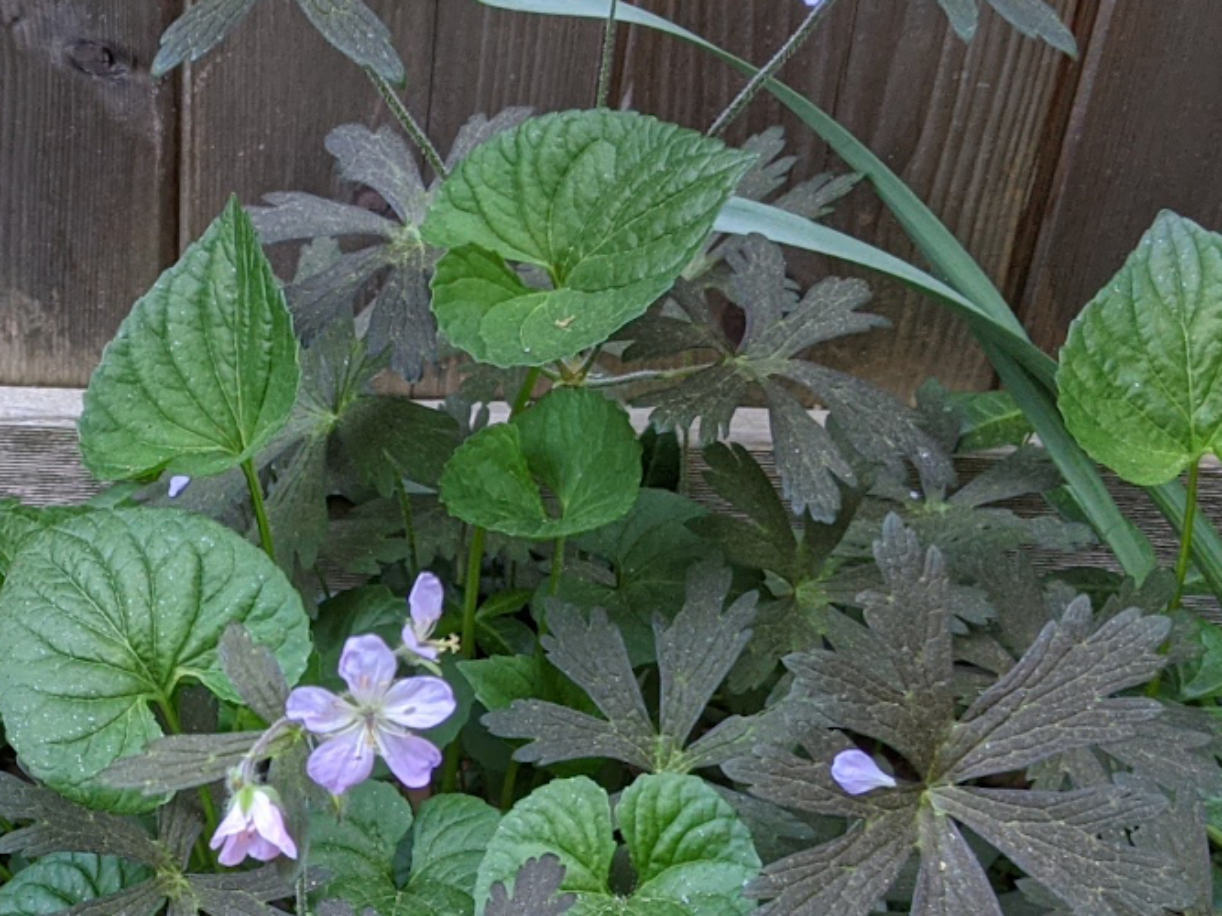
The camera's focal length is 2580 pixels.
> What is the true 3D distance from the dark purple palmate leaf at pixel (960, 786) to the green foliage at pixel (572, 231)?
13.6 centimetres
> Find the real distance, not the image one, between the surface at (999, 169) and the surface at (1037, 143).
1.2 centimetres
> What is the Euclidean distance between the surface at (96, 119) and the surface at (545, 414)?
18.1 centimetres
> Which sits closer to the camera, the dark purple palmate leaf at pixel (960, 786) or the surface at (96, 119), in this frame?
The dark purple palmate leaf at pixel (960, 786)
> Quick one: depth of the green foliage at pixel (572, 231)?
52.1 centimetres
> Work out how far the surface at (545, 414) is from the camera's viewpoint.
56.5 centimetres
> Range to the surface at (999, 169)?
69.2 centimetres
